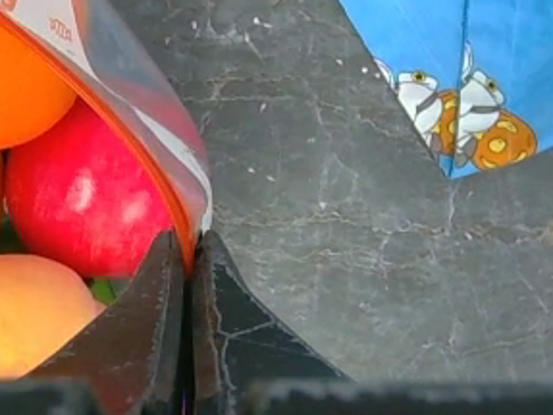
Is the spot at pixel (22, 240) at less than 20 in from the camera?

Yes.

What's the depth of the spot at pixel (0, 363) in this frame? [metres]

0.222 m.

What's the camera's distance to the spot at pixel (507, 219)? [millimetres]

I'd estimate 409 mm.

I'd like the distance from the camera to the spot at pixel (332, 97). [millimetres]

386 mm.

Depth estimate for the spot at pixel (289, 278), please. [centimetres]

Its depth is about 39.0 cm.

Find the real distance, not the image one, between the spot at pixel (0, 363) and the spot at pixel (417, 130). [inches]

The distance is about 9.8 in.

